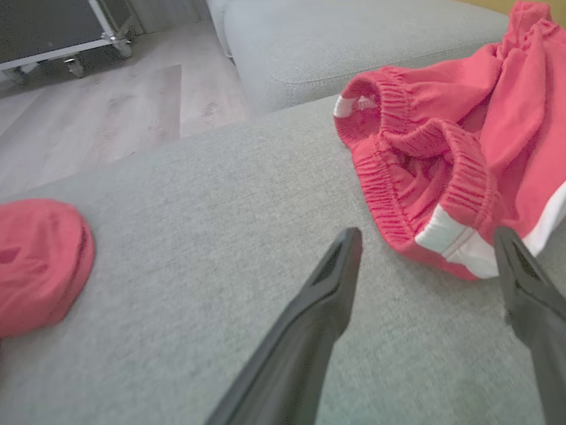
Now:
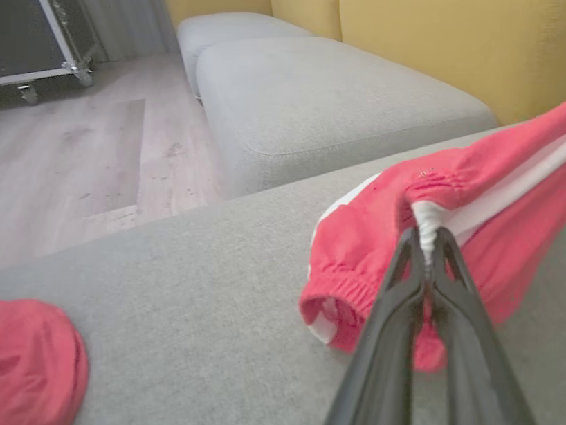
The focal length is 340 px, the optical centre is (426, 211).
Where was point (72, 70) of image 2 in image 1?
[111, 40]
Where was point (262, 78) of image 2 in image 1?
[286, 16]
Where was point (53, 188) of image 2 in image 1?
[102, 150]
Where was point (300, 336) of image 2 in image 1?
[323, 219]
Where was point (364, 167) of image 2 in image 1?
hidden
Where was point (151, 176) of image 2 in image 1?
[191, 133]
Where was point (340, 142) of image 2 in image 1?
[368, 68]
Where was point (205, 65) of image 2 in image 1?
[232, 15]
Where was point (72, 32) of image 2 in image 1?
[108, 3]
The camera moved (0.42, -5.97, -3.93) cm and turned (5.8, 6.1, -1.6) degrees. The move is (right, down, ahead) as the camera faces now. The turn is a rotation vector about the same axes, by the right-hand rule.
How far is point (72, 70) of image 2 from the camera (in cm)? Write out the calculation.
Match in image 1: (111, 40)
Lens distortion: too large to triangulate
Depth ~ 169.3 cm
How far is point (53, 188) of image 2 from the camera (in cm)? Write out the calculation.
Match in image 1: (102, 150)
Lens distortion: too large to triangulate
Depth ~ 103.2 cm
